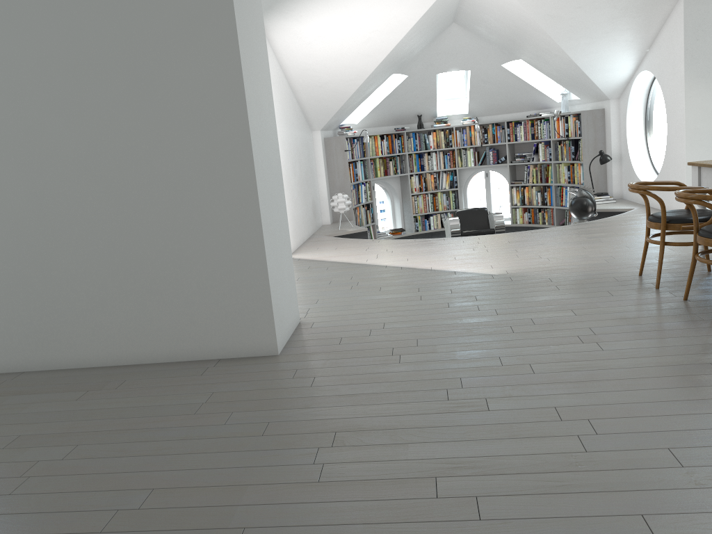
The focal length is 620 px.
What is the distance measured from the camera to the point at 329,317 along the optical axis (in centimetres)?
446

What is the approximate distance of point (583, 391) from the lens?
2810mm

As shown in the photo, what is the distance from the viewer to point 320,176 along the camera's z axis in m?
9.68

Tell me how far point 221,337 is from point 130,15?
1.93 m

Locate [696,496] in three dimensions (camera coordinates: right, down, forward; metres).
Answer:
(1.08, 0.79, 1.96)

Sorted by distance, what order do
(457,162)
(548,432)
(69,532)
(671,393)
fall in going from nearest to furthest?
(69,532) → (548,432) → (671,393) → (457,162)

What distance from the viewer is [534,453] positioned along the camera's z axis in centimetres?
232

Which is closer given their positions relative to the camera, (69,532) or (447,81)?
(69,532)

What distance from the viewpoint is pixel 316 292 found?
5273 mm

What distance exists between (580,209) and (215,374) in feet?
19.5

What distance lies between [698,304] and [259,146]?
2.91 meters

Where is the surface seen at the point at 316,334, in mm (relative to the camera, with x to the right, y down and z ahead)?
(-265, 568, 4089)

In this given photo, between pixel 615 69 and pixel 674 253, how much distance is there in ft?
12.5

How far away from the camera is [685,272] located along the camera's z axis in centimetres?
469

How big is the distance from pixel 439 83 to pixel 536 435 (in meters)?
22.7

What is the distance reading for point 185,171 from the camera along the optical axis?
3.60m

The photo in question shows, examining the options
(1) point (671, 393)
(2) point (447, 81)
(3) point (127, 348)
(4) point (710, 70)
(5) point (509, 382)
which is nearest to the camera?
(1) point (671, 393)

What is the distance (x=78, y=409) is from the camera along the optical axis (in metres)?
3.20

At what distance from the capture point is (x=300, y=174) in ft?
27.4

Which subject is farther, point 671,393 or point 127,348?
point 127,348

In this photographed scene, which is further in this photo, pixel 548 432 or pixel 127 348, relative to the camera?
pixel 127 348

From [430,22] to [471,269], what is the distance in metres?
3.67

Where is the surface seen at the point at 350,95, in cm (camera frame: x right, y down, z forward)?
(-7, -211, 852)
